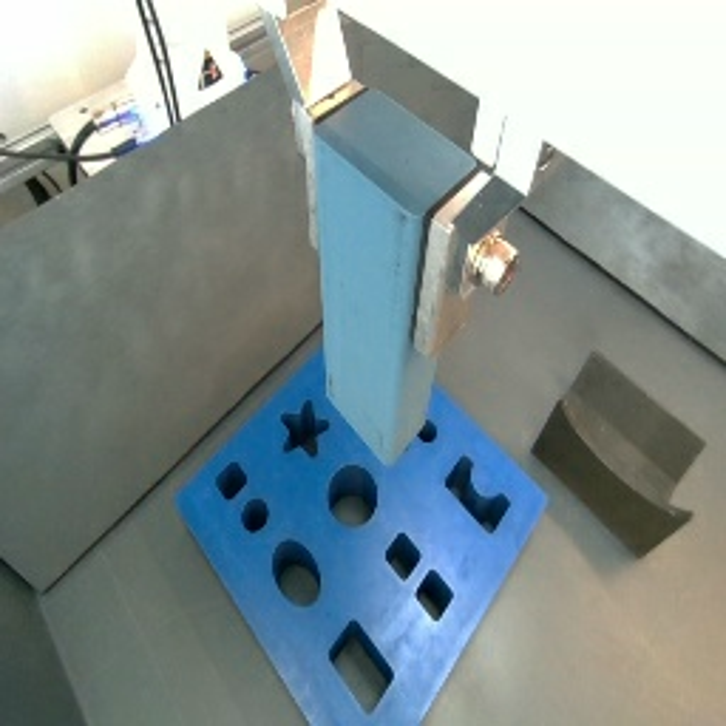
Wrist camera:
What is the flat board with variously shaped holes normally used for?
It is used for fitting pieces into the holes that match their shapes.
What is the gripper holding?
A long blue block
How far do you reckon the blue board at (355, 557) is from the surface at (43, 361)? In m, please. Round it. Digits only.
0.29
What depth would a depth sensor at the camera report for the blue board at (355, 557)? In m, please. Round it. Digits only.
0.35
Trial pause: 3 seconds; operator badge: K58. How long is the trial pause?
The trial pause is 3 seconds.
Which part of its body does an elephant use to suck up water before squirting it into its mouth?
An elephant uses its trunk to suck up water.
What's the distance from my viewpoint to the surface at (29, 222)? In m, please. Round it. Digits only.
0.36
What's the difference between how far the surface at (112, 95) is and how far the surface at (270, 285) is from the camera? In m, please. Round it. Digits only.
0.24
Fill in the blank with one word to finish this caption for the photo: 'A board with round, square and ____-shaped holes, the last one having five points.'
Star
